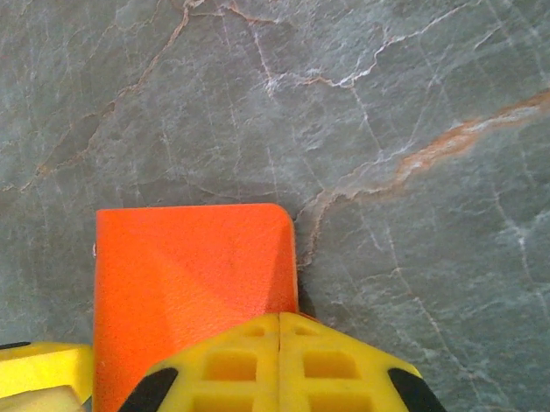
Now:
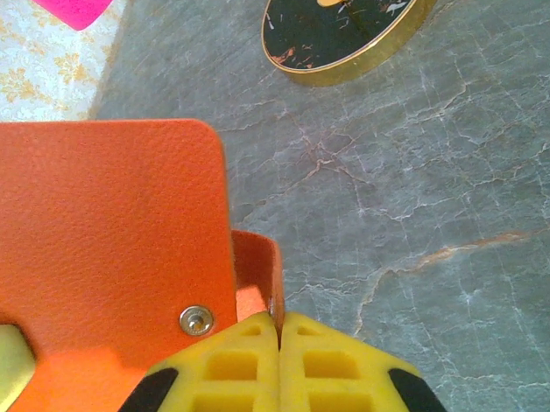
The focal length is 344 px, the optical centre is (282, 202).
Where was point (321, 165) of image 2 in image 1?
[191, 11]
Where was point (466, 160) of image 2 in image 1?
out of view
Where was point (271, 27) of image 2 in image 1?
out of view
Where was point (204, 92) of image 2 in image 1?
out of view
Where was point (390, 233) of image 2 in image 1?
[332, 117]
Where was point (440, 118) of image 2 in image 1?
out of view
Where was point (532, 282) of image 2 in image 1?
out of view
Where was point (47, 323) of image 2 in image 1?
moved
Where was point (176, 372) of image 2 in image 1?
on the gripper
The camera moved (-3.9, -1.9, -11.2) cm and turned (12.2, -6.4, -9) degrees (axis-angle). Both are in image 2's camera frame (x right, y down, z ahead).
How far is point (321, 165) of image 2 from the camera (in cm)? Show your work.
Same point in image 1: (191, 11)
Lens distortion: small
With the camera's turn undone = (191, 11) rotated by (-12.2, 6.4, 9) degrees = (259, 93)
Disparity in y = 93 − 165 = -72 px
Pixels from centre = 93 − 202 = -109 px
Depth = (focal length × move down − pixels from centre × move ahead) / disparity = (344 × (-1.9) − (-109) × (-11.2)) / (-72) = (-653.6 − 1220.8) / (-72) = -1874.4 / (-72) = 26.0 cm
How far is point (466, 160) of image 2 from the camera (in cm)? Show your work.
Same point in image 1: out of view, so can't triangulate
Depth ≈ 19.6 cm
